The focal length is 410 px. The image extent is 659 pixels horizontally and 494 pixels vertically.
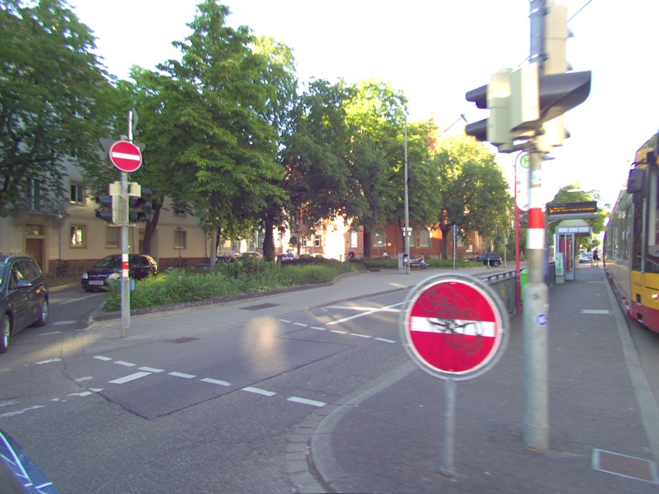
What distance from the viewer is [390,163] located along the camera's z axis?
31.9 m

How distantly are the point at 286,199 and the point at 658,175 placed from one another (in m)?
16.1

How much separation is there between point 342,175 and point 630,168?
553 inches

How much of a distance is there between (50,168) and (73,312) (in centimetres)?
1586

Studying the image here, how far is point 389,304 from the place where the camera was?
11236 millimetres

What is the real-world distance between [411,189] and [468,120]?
2868cm

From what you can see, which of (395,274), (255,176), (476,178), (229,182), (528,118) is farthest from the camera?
(476,178)

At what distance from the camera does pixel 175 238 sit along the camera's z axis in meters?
38.2

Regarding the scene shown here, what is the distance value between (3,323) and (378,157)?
799 inches

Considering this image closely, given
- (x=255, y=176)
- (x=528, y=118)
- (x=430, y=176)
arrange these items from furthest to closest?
(x=430, y=176), (x=255, y=176), (x=528, y=118)

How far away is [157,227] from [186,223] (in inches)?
123

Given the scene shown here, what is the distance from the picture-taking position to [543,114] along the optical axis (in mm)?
2505

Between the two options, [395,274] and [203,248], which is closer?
[395,274]

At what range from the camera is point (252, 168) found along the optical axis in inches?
580

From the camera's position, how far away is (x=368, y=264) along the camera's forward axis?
98.2ft

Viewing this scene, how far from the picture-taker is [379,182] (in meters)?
29.1

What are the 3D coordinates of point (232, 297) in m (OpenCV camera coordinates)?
(-2.97, 1.52, 12.68)

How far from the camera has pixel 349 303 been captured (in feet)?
39.1

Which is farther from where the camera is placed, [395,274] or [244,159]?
[395,274]

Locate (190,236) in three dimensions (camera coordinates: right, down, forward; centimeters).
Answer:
(-1324, -103, 3930)

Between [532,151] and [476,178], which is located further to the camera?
[476,178]

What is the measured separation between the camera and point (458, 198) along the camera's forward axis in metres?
35.8

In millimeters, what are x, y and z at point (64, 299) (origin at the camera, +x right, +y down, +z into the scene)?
(-8416, 1614, 13241)
